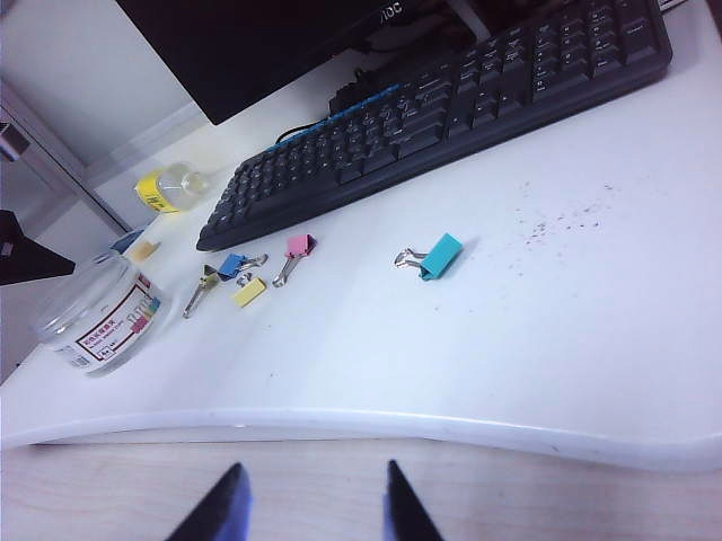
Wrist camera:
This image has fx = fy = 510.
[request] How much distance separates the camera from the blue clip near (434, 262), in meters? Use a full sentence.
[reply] The range from the camera to the blue clip near (434, 262) is 0.283 m.
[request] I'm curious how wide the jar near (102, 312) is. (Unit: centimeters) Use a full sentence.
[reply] To grasp the jar near (102, 312), the gripper must open about 9.2 cm.
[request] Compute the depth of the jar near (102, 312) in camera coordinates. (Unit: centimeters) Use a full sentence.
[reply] The camera sees the jar near (102, 312) at a depth of 42.9 cm.
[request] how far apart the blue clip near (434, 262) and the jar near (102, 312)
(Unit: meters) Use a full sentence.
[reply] The segment joining the blue clip near (434, 262) and the jar near (102, 312) has a length of 0.300 m.
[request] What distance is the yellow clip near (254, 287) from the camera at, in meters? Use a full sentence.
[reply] Along the camera's viewing axis, the yellow clip near (254, 287) is 0.404 m out.
